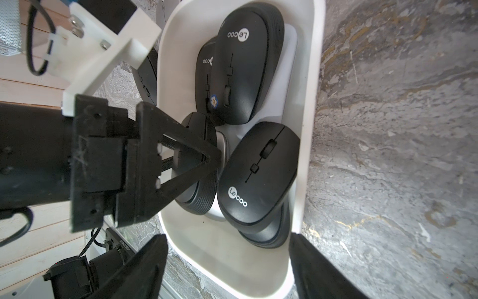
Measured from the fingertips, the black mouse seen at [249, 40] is 13.4 centimeters away.
